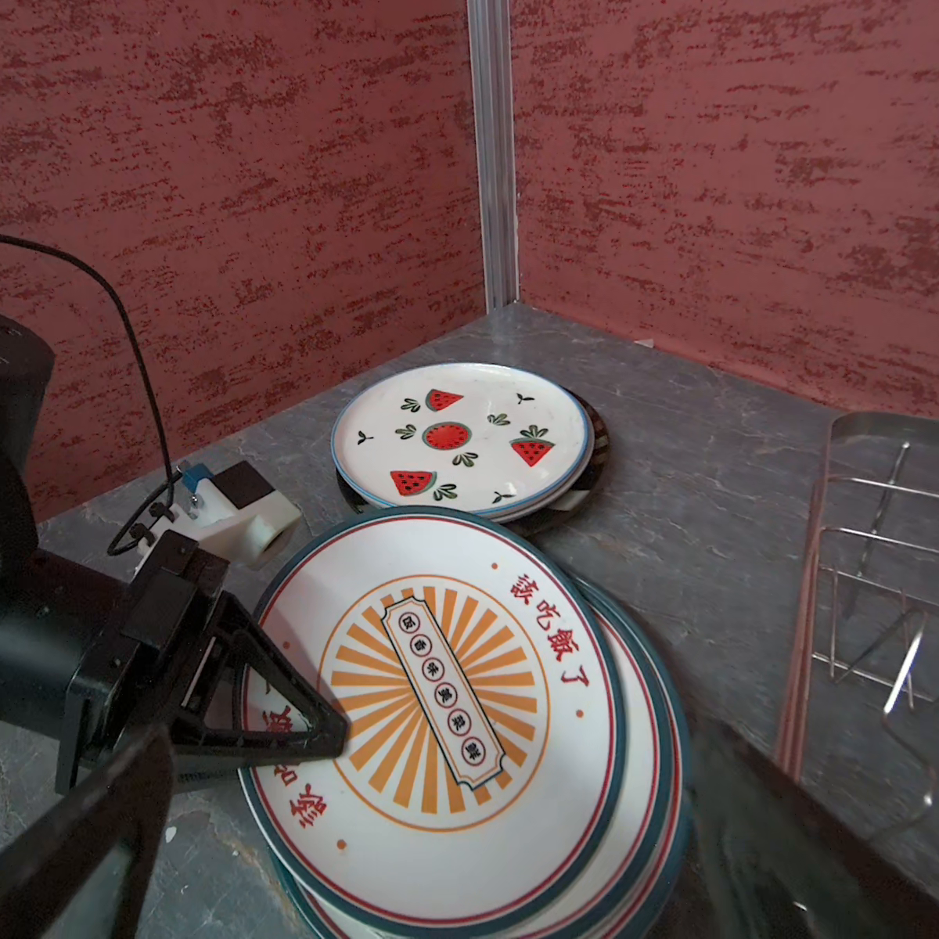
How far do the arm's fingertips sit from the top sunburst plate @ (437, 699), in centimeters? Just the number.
16.6
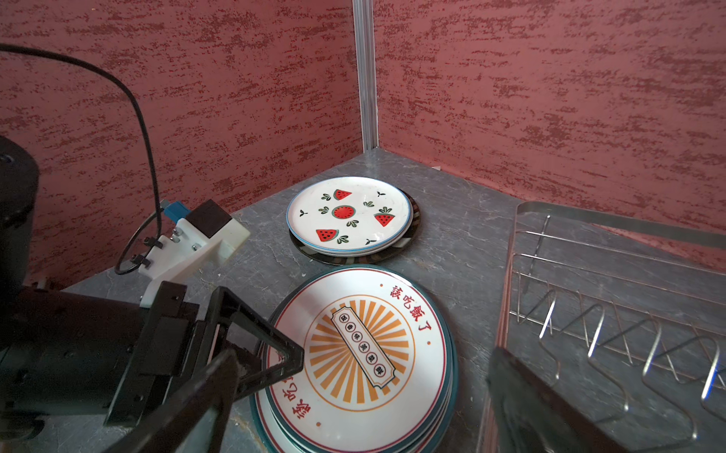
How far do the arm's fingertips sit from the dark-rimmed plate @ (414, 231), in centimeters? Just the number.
31.6
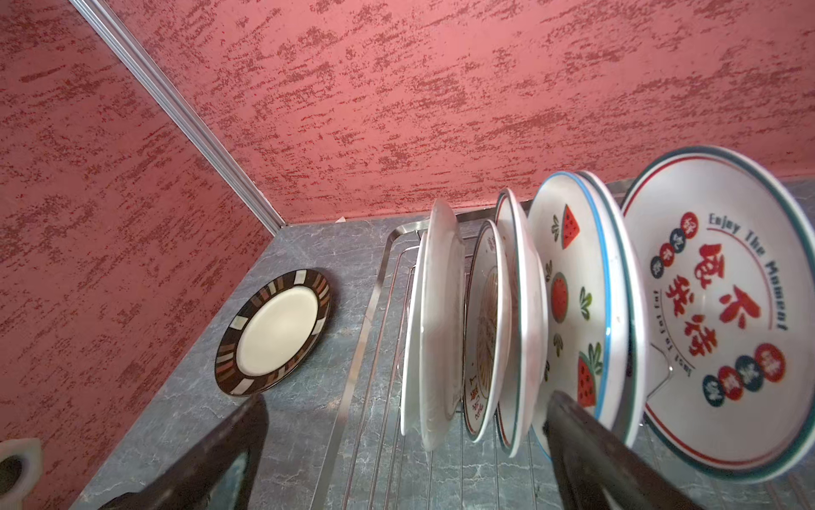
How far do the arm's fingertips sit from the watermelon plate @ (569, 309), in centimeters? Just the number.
18.1
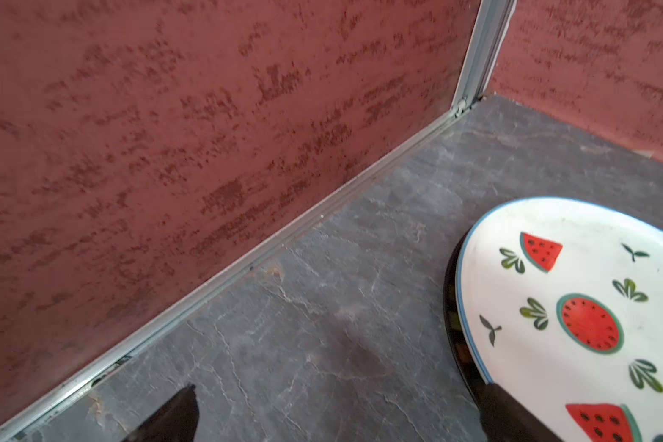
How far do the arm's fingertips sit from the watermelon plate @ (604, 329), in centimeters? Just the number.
20.2
